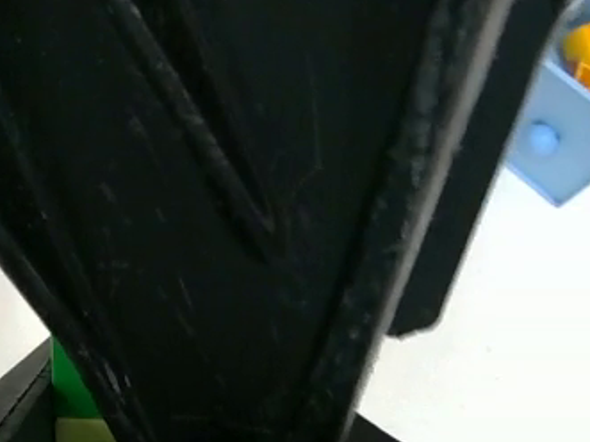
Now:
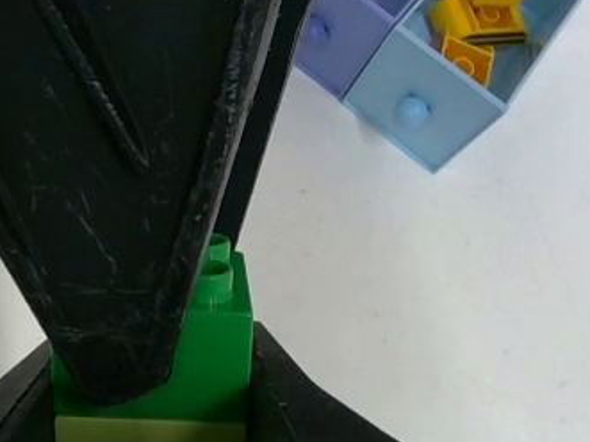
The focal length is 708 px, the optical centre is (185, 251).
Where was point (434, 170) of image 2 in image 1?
[559, 203]
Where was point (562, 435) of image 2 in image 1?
out of view
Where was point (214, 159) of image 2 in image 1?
moved
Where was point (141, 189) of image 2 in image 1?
moved
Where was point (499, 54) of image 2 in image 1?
out of view
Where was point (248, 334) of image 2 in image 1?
moved
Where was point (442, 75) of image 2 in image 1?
[576, 102]
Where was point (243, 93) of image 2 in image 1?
moved
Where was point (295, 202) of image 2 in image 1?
hidden
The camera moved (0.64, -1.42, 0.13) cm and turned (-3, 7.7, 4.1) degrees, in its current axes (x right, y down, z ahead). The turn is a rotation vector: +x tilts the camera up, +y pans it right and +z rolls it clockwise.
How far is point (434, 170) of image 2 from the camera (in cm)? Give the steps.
Same point in image 1: (559, 203)
Lens distortion: small
With the camera's turn undone = (559, 203) rotated by (3, -7.7, -4.1) degrees = (441, 147)
Parallax in y = 147 − 170 = -23 px
Pixels from centre = 147 − 251 = -104 px
Depth = (focal length × move down − pixels from centre × move ahead) ÷ parallax = (708 × (-1.42) − (-104) × 0.13) ÷ (-23) = (-1005.36 − (-13.52)) ÷ (-23) = -991.84 ÷ (-23) = 43.1 cm
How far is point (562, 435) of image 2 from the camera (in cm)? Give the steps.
Same point in image 1: out of view, so can't triangulate
Depth by eye ≈ 38.7 cm
